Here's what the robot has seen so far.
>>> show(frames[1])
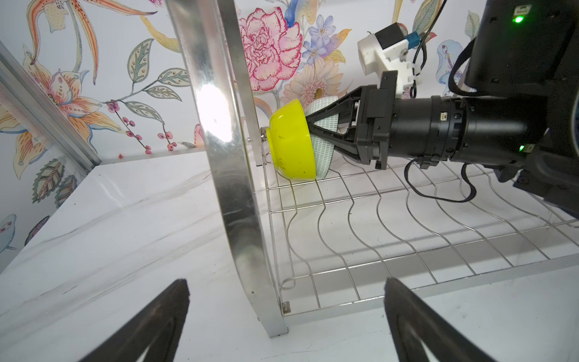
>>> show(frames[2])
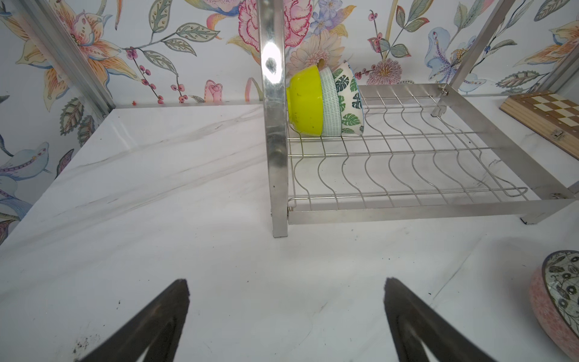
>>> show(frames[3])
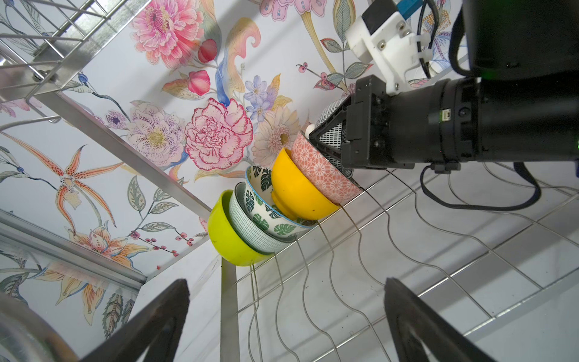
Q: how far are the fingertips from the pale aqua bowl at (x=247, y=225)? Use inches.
6.4 inches
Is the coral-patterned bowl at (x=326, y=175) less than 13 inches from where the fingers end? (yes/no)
Yes
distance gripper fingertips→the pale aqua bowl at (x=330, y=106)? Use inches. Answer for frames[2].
11.0 inches
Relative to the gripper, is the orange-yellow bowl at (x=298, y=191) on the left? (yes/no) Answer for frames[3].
No
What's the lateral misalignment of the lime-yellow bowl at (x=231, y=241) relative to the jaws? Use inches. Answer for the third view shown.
2.6 inches left
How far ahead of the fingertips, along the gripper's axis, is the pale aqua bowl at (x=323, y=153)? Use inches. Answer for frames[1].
7.0 inches
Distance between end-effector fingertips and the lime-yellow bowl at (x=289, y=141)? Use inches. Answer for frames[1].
7.2 inches
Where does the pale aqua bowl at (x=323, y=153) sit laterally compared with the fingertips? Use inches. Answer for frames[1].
1.9 inches right
